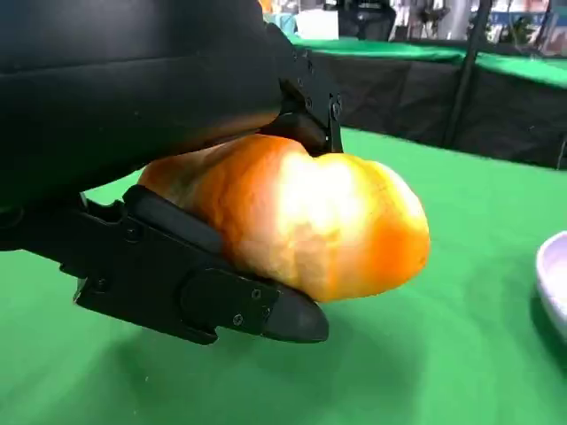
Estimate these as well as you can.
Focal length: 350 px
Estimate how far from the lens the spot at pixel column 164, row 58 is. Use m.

About 0.065 m

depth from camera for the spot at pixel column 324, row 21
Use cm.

About 136.7 cm

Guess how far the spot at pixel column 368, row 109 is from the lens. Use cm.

About 98.4 cm

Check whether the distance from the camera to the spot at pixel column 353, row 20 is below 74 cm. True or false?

False

